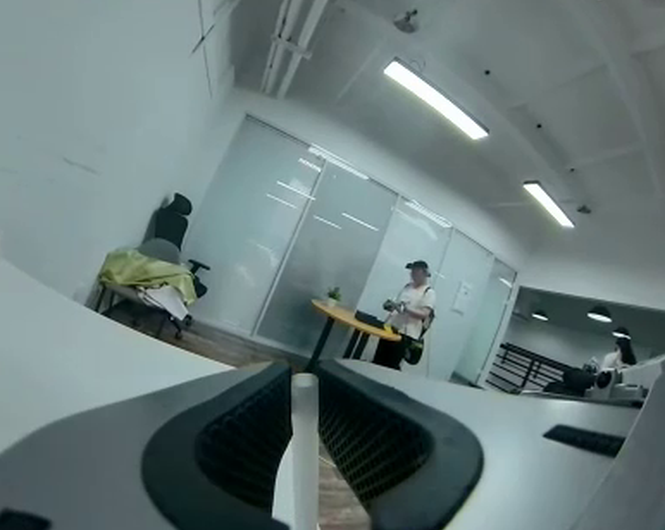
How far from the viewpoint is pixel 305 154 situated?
8.665ft

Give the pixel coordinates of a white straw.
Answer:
[304, 470]

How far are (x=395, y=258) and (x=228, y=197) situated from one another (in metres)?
2.06

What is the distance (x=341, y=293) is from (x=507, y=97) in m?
2.93

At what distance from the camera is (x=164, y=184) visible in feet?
5.75

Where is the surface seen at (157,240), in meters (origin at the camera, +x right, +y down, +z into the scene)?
(-1.326, -0.169, 1.708)

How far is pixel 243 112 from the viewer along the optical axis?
2.32 metres

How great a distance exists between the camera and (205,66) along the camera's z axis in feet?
4.44

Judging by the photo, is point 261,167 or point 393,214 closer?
point 261,167

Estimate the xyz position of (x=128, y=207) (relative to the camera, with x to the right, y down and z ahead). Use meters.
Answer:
(-1.280, -0.343, 1.314)

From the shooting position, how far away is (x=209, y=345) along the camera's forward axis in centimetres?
208.6

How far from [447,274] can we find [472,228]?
2.713 feet

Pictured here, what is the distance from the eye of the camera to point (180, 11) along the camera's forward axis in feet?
2.43

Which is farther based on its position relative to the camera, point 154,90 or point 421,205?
point 421,205

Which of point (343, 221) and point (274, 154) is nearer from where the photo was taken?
point (274, 154)

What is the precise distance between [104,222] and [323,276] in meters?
2.13

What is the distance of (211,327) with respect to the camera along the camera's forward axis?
7.985 ft

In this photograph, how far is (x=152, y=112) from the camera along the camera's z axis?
3.461 ft
